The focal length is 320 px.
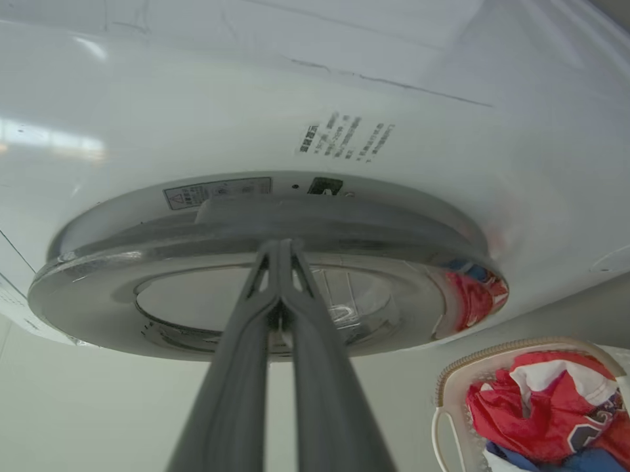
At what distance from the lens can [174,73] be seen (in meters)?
0.139

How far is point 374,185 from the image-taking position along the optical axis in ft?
0.741

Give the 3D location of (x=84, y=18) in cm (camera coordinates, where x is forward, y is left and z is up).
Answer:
(11.8, 9.4, 8.9)

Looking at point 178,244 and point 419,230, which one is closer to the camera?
point 178,244

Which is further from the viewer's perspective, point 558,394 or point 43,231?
point 558,394

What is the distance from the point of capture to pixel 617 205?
30.3 centimetres

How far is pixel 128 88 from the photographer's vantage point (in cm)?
14.1

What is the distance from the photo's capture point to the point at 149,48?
13.1cm

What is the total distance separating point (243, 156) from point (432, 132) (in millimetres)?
109

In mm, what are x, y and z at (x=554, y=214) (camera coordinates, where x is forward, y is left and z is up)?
(298, -203, 19)

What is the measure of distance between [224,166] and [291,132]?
4.7cm

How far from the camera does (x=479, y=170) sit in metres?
0.232

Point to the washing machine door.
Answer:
(87,296)

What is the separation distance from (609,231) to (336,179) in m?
0.306

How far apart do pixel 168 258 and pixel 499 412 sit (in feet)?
1.803

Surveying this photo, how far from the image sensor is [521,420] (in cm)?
49.3

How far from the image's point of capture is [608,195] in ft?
0.938

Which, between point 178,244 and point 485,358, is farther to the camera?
point 485,358
